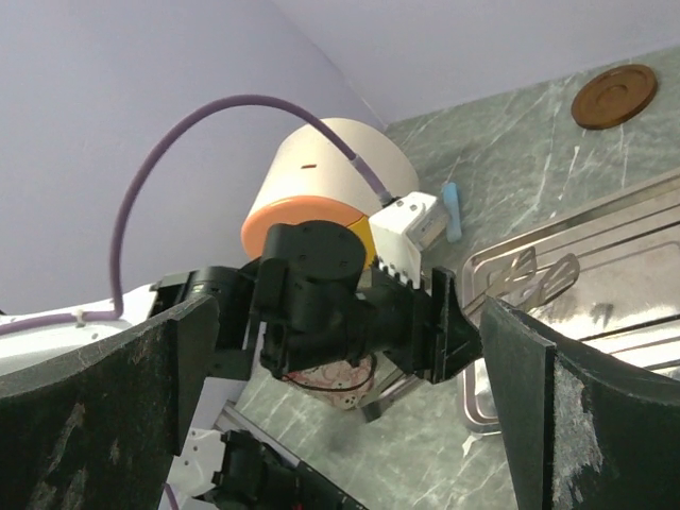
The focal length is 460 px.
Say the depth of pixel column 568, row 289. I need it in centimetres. Pixel column 568, row 289 sits 51.6 centimetres from the camera.
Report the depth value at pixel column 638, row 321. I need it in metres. Looking through the camera, pixel column 638, row 321 is about 0.442 metres away.
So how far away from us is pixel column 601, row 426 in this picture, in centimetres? Pixel column 601, row 426 is at a depth of 7.1 centimetres.
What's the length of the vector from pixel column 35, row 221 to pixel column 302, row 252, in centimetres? In the real scene, pixel column 35, row 221 and pixel column 302, row 252 are separated by 59.2 centimetres, point to point.
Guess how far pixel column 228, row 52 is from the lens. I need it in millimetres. Looking through the camera, pixel column 228, row 52 is about 882 millimetres away.
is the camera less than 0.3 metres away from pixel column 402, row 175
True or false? False.
